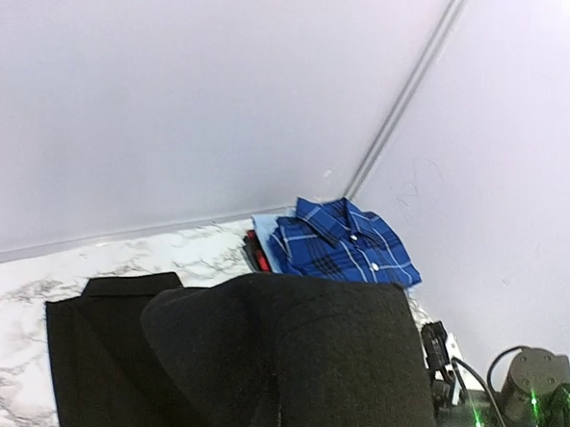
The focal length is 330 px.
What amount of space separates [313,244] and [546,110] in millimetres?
515

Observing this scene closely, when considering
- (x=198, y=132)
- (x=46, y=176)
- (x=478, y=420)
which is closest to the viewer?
(x=478, y=420)

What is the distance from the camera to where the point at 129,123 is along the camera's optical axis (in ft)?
1.420

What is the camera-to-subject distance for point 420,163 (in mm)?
712

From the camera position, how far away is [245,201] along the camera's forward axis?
2.306ft

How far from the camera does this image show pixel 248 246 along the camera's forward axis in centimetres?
61.8

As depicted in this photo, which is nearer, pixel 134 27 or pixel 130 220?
pixel 134 27

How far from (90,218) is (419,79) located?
0.745 metres

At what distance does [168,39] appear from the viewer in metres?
0.375

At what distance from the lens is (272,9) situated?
0.416 metres

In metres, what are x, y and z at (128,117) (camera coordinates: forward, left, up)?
(0.425, 0.229, 0.141)

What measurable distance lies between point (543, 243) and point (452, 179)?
0.809 ft

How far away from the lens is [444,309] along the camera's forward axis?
0.688m

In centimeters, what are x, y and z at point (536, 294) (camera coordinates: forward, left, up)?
(50.1, -50.4, -16.1)

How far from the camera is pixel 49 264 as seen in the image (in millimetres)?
450

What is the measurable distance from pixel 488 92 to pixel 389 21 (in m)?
0.248

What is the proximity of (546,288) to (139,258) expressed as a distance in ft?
2.548

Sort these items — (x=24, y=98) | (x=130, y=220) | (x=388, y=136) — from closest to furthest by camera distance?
1. (x=24, y=98)
2. (x=130, y=220)
3. (x=388, y=136)

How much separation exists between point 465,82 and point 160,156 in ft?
2.045

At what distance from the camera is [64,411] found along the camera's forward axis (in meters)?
0.300

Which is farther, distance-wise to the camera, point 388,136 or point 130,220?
point 388,136

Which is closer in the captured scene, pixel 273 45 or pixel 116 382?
pixel 116 382

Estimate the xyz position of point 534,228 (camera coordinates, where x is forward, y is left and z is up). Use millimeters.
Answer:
(502, -485, -27)
